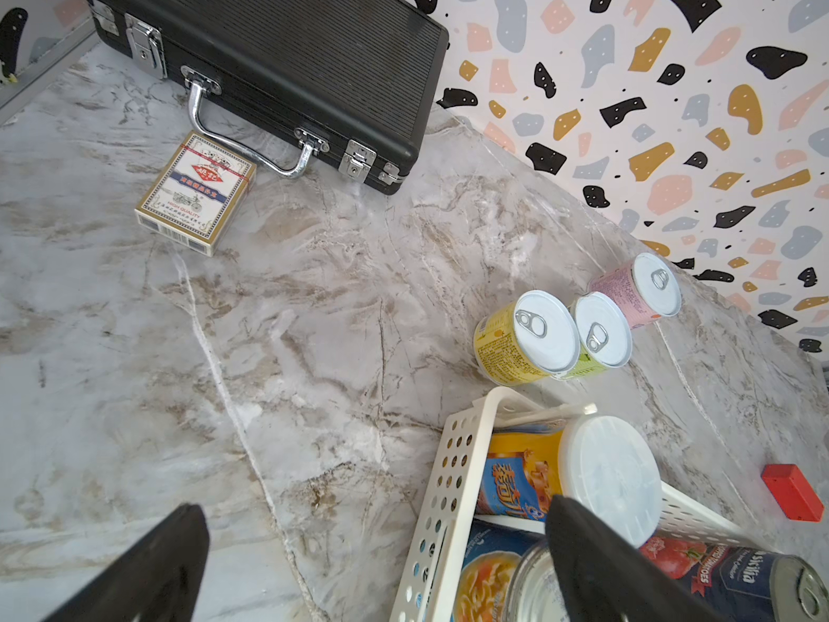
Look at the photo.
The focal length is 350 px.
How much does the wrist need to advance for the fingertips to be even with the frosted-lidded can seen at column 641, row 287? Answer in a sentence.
Measured along the approach axis, the fingertips are short of the frosted-lidded can seen at column 641, row 287 by 30.8 centimetres.
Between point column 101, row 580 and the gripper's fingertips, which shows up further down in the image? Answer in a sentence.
Point column 101, row 580 is further down in the image.
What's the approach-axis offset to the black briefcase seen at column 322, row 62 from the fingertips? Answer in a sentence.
Only counting the approach direction, the black briefcase seen at column 322, row 62 is forward of the fingertip plane by 32.6 centimetres.
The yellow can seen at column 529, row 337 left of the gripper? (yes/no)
No.
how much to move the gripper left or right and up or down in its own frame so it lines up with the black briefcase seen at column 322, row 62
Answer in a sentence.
The alignment correction needed for the black briefcase seen at column 322, row 62 in the end effector's frame is 5.0 centimetres left and 13.7 centimetres up.
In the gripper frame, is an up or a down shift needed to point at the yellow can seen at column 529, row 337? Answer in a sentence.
To aim directly at the yellow can seen at column 529, row 337, the end effector must shift, in its own frame, down.
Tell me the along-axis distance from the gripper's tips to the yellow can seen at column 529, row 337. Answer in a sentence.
Projected onto the approach axis, the distance from the fingertips to the yellow can seen at column 529, row 337 comes to 21.0 centimetres.
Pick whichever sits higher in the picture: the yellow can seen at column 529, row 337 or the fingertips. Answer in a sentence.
In the picture, the yellow can seen at column 529, row 337 appears higher than the fingertips.
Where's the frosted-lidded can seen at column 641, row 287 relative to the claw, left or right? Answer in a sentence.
Horizontally, the frosted-lidded can seen at column 641, row 287 is offset from the gripper to the right.
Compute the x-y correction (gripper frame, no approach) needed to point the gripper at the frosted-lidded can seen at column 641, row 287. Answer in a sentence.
To center the frosted-lidded can seen at column 641, row 287 on the tool axis, the gripper moves 29.8 centimetres right and 6.3 centimetres down.
